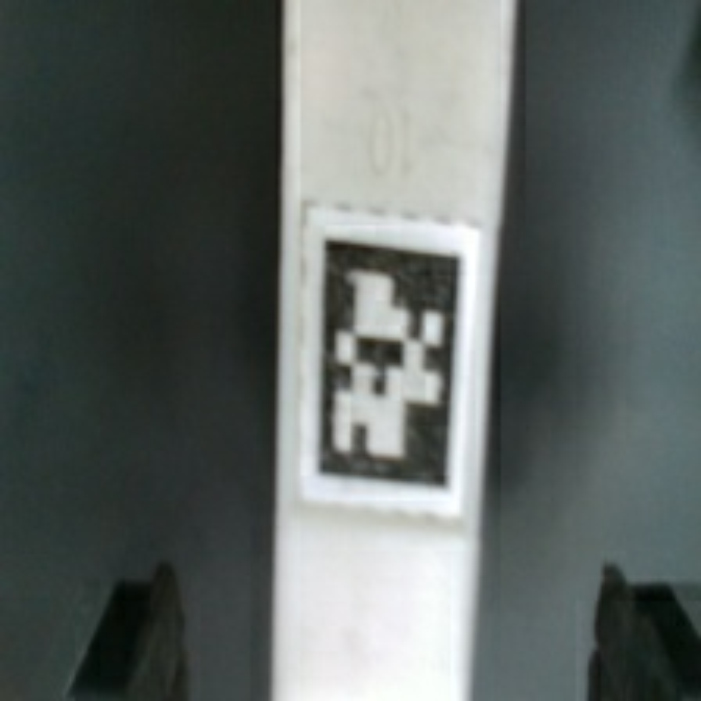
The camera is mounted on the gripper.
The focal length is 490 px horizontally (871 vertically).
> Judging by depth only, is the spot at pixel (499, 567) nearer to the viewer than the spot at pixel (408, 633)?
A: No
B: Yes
A
